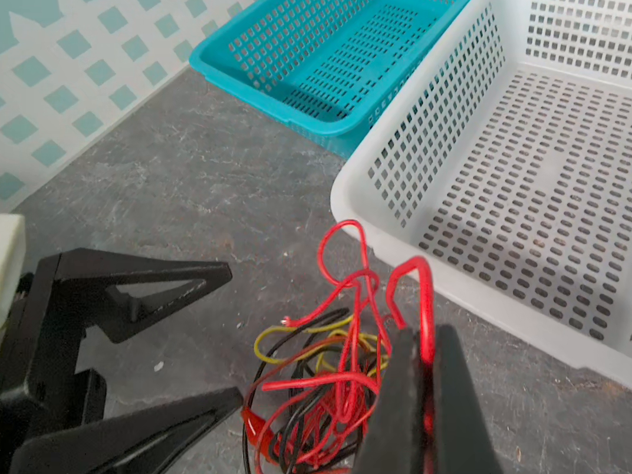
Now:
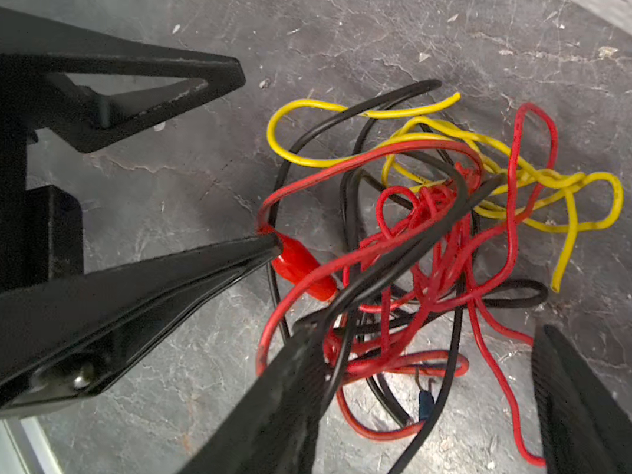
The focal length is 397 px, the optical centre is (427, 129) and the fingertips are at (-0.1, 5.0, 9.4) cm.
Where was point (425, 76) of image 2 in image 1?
[341, 306]
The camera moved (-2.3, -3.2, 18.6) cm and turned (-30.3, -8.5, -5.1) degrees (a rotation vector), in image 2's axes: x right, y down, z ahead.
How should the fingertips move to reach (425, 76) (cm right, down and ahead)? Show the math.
In image 1: (341, 306)
Lens distortion: small
Corrected for the turn = (341, 306) rotated by (30.3, 8.5, 5.1) degrees = (402, 79)
Parallax in x = 402 - 425 = -23 px
Pixels from centre = 402 - 427 = -25 px
Depth = (focal length * move right - pixels from centre * move ahead) / parallax = (397 * (-2.3) - (-25) * 18.6) / (-23) = (-913.1 - (-465)) / (-23) = -448.1 / (-23) = 19.5 cm
Right of the camera = (x - centre x) * depth / focal length = (425 - 427) * 19.5 / 397 = -0.1 cm
Down from the camera = (y - centre y) * depth / focal length = (76 - 129) * 19.5 / 397 = -2.6 cm
Offset = (right, down, depth) - fingertips = (-0.1, -2.6, 19.5) - (-0.1, 5.0, 9.4) = (0.0, -7.6, 10.1) cm
Is that point where the fingertips would close? no
